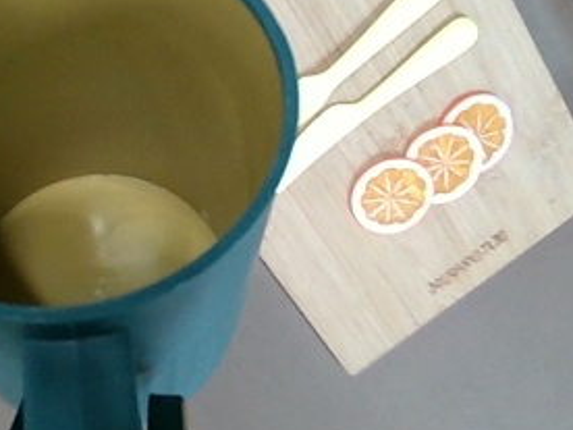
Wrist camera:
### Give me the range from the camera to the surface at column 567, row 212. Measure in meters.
Around 0.65 m.

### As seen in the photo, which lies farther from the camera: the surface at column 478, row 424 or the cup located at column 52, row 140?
The surface at column 478, row 424.

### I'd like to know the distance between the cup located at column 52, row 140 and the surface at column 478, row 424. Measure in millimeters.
Around 583 mm.

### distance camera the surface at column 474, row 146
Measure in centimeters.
Around 59 cm.

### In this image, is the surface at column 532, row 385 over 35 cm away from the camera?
Yes.

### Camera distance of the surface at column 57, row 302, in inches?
Around 8 in.

